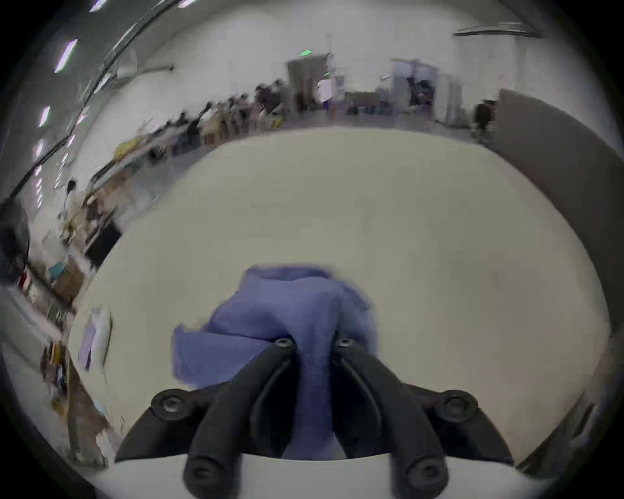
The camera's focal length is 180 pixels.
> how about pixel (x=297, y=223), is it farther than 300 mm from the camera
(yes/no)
yes
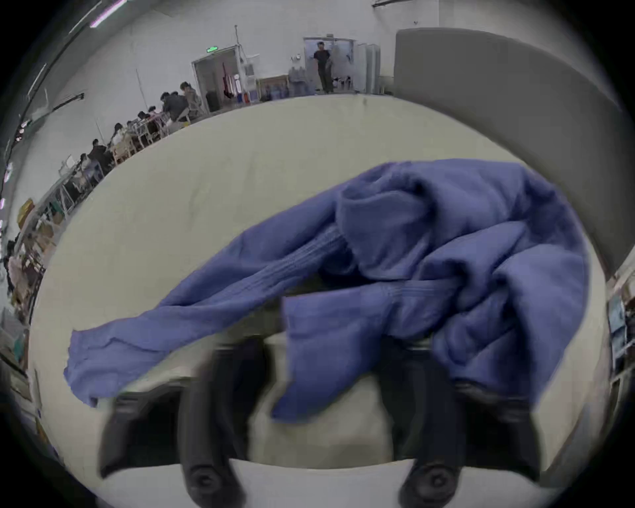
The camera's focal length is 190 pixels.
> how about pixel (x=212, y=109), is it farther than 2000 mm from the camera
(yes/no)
yes
